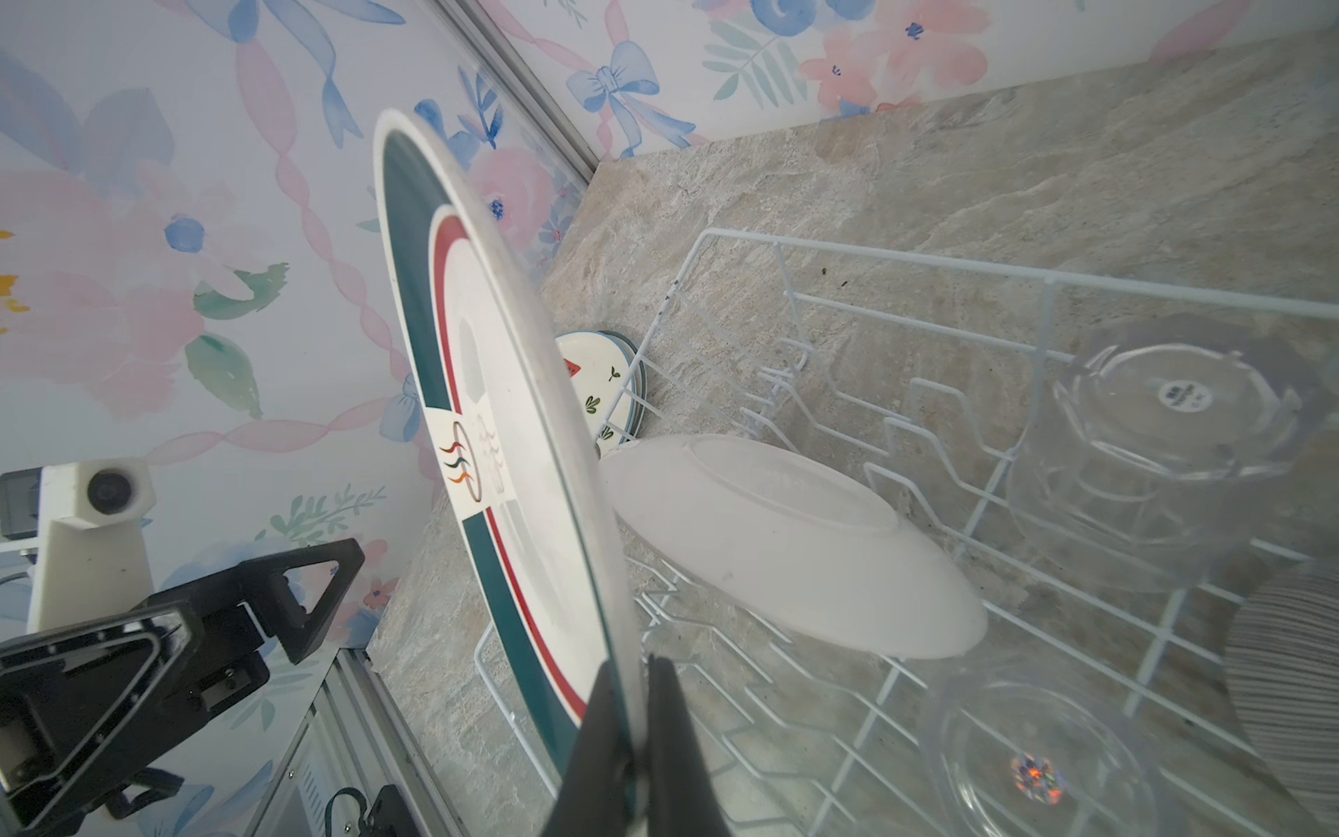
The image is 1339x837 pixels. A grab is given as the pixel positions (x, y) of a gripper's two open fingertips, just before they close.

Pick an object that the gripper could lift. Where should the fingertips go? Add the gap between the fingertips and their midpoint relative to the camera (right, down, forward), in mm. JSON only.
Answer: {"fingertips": [[1018, 299], [1174, 294]], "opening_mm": 68, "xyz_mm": [276, -69, 283]}

